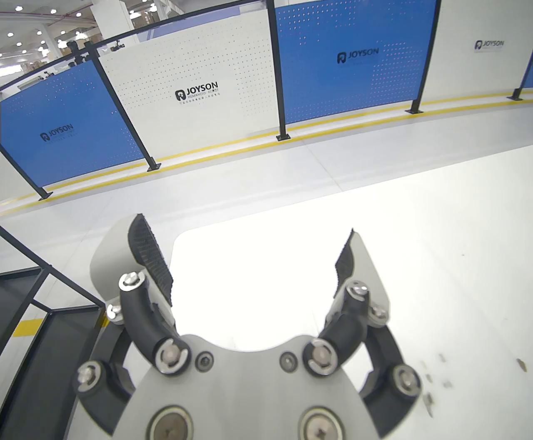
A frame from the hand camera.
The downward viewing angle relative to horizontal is 43 deg.
